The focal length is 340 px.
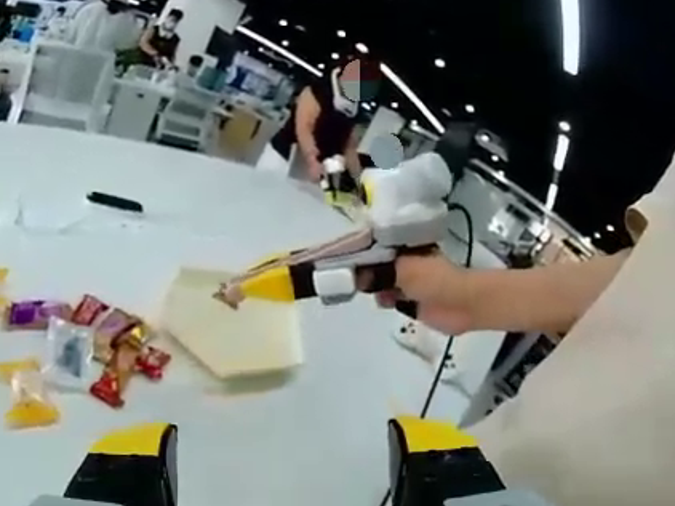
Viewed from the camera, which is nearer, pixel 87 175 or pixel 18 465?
pixel 18 465

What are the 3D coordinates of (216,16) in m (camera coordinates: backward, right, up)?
(-4.393, -1.799, 3.989)

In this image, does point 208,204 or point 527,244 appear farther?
point 527,244

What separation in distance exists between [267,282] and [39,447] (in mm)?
255

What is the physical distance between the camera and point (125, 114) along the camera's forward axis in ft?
7.338

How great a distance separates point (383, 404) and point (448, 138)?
6.663 feet

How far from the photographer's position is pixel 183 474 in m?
0.236

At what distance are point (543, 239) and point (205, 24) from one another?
21.367ft

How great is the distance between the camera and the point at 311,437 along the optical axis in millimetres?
364

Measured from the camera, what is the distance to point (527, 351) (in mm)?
2522

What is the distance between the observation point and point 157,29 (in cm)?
298.2

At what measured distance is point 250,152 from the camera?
443.2cm

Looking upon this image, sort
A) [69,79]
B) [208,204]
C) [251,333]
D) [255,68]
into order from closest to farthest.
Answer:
1. [251,333]
2. [208,204]
3. [69,79]
4. [255,68]

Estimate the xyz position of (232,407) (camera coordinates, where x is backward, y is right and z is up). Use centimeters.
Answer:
(-34.0, -11.3, -17.5)

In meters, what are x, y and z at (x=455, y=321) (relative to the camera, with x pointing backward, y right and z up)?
(-0.285, 0.106, -0.058)

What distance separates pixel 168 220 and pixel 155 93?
2435 millimetres

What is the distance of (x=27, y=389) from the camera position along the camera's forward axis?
0.605 feet

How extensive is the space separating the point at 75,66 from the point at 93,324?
1517 millimetres

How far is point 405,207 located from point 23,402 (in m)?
0.370

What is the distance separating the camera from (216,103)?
9.457ft

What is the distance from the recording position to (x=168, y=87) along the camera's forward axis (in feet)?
8.655

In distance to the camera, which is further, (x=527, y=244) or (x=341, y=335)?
(x=527, y=244)

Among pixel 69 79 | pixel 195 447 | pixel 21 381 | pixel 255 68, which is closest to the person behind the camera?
pixel 21 381
